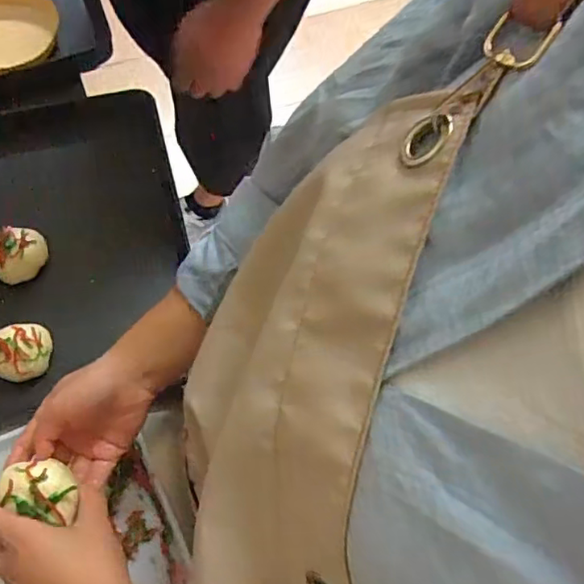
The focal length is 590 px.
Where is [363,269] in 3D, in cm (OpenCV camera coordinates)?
(2.4, -0.7, 24.5)

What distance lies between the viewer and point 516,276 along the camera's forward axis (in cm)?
21.0

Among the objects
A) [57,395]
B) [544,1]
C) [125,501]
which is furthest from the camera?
[125,501]

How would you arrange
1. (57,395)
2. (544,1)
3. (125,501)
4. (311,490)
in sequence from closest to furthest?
1. (544,1)
2. (311,490)
3. (57,395)
4. (125,501)

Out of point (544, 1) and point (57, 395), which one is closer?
point (544, 1)

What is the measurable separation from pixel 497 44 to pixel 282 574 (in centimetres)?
24.0

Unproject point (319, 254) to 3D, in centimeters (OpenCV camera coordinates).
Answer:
(0.8, -1.5, 25.8)

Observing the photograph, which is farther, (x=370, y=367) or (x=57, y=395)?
(x=57, y=395)

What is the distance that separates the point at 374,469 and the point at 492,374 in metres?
0.05

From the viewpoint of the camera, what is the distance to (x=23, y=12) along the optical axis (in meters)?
0.77

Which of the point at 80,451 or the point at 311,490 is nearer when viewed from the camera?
the point at 311,490

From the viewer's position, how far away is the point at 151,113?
2.513 ft

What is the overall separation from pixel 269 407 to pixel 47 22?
73.6 cm

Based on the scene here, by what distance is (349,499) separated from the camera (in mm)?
238

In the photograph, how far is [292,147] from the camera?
40.1 cm

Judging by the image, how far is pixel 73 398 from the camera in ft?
1.48

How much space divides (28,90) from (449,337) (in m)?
0.69

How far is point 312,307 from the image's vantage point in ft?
0.84

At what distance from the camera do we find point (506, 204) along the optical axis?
0.736 ft

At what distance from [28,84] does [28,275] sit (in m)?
0.26

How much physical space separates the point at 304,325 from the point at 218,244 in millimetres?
211

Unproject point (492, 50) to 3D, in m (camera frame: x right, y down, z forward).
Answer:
(0.066, -0.085, 0.241)

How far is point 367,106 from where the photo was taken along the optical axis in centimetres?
34.3
